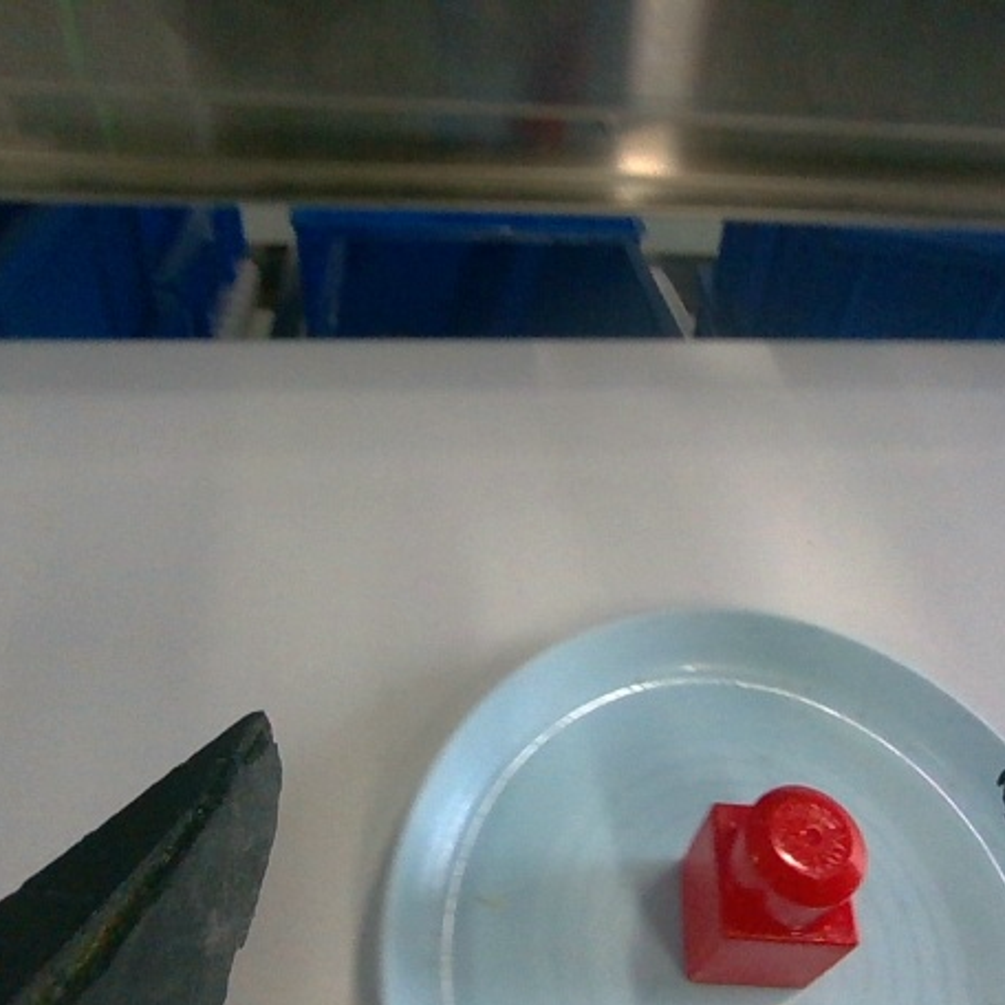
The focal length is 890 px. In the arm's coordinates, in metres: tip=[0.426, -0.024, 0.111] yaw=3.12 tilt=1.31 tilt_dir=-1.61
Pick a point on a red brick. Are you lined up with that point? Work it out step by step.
Red brick: pixel (776, 889)
Going straight down, the gripper lands: below the image
Offset right in the image ≈ 0.041 m
Offset up in the image ≈ 0.023 m
Image right, in the arm's axes = (cos(yaw), sin(yaw)) = (cos(3.12), sin(3.12)) = (-1.000, 0.022)
Image up, in the arm's axes = (-sin(yaw), cos(yaw)) = (-0.022, -1.000)
Move = offset right × image right + offset up × image up = 0.041 × (-1.000, 0.022) + 0.023 × (-0.022, -1.000) = (-0.042, -0.022) m
Goal = tip + move = (0.426, -0.024) + (-0.042, -0.022) = (0.384, -0.046) m
Length of the move = √((-0.042)² + (-0.022)²) = 0.047 m
Lined up (within 0.02 m)? 0.047 ≥ 0.02, so no
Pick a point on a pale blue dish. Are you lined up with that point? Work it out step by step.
Pale blue dish: pixel (510, 860)
Going straight down, the gripper lands: below the image
Offset right in the image ≈ -0.013 m
Offset up in the image ≈ 0.049 m
Image right, in the arm's axes = (cos(yaw), sin(yaw)) = (cos(3.12), sin(3.12)) = (-1.000, 0.022)
Image up, in the arm's axes = (-sin(yaw), cos(yaw)) = (-0.022, -1.000)
Move = offset right × image right + offset up × image up = -0.013 × (-1.000, 0.022) + 0.049 × (-0.022, -1.000) = (0.012, -0.049) m
Goal = tip + move = (0.426, -0.024) + (0.012, -0.049) = (0.438, -0.073) m
Length of the move = √(0.012² + (-0.049)²) = 0.050 m
Lined up (within 0.02 m)? 0.050 ≥ 0.02, so no
